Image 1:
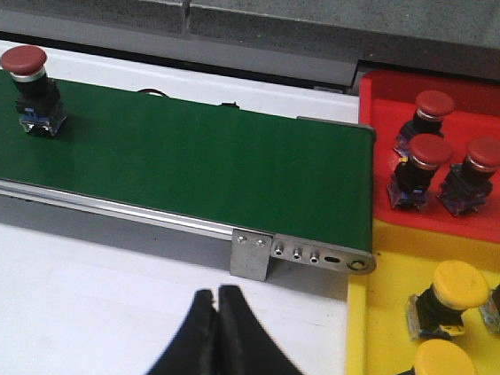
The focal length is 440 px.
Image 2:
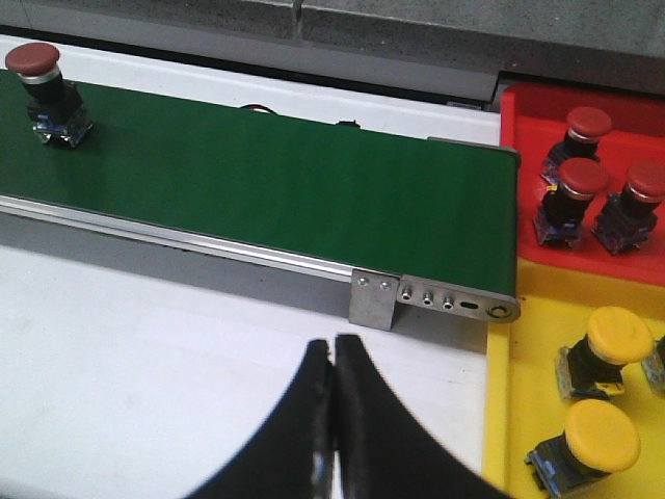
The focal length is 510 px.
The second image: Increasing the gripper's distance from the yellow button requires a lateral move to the left.
